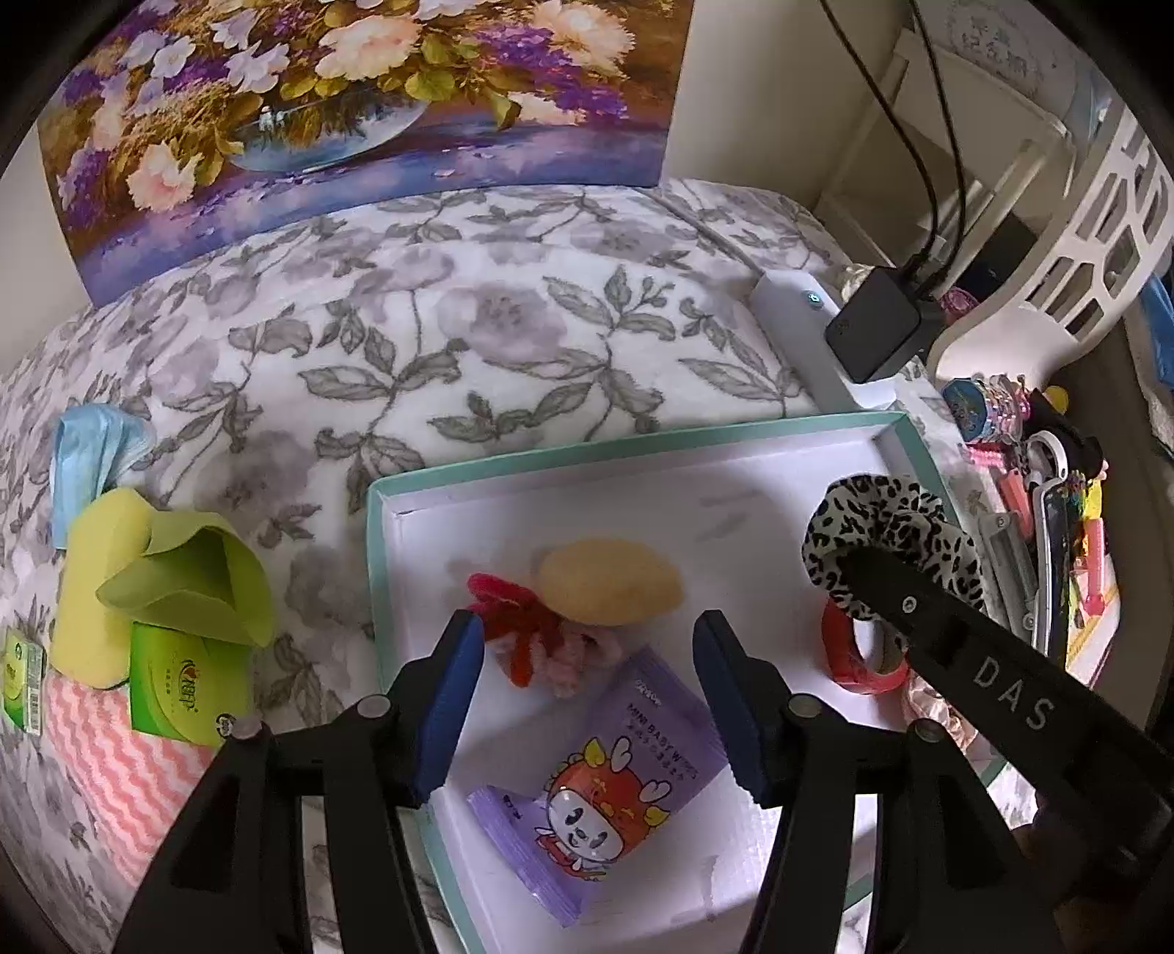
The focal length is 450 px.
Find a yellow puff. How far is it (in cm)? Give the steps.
Pixel: (610, 584)
Opposite edges: (535, 582), (682, 582)
Apparent size = 682 − 535 = 147 px
True size ≈ 5.5 cm
Distance = focal length × true size / apparent size = 450 × 5.5 / 147 = 16.8 cm
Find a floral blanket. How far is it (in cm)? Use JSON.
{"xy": [441, 316], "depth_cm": 22.9}
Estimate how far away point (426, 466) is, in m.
0.196
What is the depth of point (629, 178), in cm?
31.3
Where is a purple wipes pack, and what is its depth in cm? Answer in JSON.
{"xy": [624, 771], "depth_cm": 13.5}
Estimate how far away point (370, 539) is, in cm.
14.9
